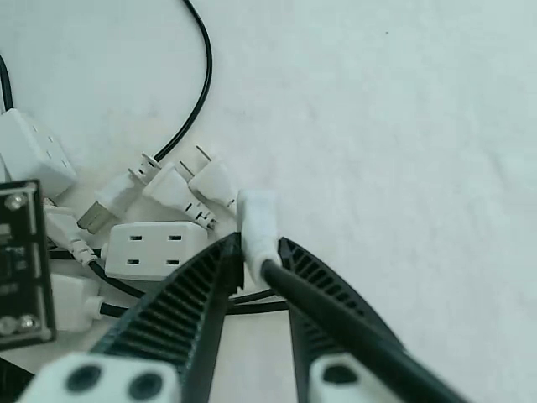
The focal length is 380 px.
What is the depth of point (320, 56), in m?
0.223
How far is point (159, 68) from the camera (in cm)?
23.7
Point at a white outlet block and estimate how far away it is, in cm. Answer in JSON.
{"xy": [155, 248], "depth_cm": 18.6}
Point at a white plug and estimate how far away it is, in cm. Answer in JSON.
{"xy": [256, 214], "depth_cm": 12.9}
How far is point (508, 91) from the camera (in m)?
0.203
